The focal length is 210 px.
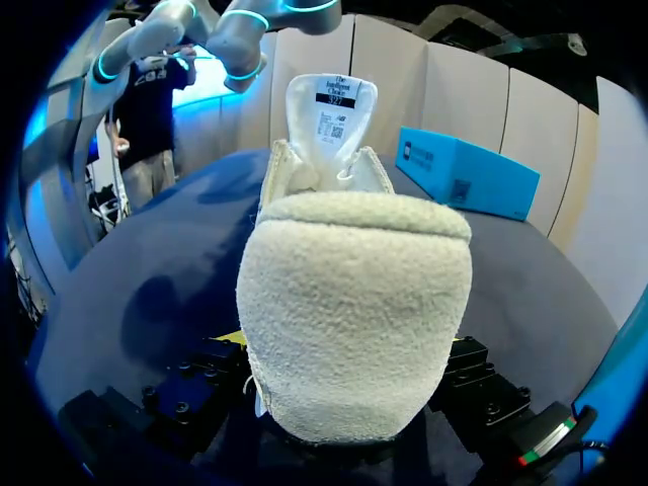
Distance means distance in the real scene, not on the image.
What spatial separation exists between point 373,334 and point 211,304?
159mm

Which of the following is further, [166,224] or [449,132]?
[449,132]

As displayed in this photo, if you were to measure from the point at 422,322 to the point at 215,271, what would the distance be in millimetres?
199

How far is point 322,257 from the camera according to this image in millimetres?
47

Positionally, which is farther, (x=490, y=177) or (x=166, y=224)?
(x=490, y=177)

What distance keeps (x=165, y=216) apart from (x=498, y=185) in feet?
2.168

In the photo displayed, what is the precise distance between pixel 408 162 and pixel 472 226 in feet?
1.030

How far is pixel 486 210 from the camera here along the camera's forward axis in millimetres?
389

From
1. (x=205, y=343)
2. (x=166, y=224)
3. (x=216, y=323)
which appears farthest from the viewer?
(x=166, y=224)

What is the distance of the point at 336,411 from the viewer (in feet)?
0.167

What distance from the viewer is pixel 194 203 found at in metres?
0.325

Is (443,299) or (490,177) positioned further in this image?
(490,177)

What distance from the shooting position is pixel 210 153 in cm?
164.8

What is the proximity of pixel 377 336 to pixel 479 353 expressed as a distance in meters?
0.053

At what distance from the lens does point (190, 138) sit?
1520 millimetres

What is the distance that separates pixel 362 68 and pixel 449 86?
2.598 feet

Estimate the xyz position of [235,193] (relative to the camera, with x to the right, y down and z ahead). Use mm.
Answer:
(-195, -105, 363)

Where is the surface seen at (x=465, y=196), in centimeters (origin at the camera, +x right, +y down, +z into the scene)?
(26.2, -10.8, 37.5)

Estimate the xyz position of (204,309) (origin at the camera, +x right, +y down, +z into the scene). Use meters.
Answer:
(-0.112, 0.050, 0.148)

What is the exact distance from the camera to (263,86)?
1.433 metres

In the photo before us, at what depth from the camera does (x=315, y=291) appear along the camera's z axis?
4.8cm

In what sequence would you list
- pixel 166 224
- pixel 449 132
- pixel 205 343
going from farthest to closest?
pixel 449 132 > pixel 166 224 > pixel 205 343

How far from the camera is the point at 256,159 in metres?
0.633
